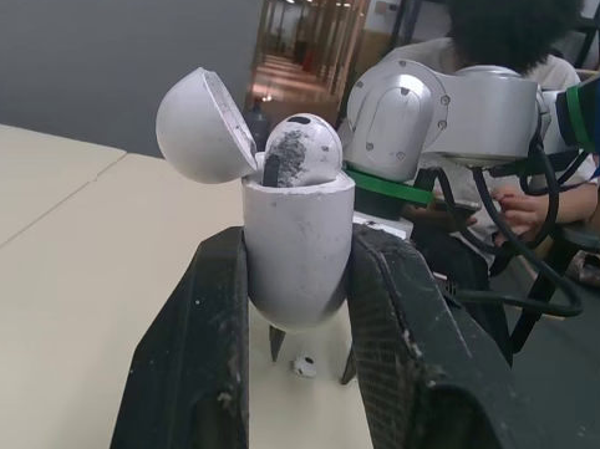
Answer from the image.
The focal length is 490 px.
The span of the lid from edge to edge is 1.6 centimeters.
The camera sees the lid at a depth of 8.5 centimeters.
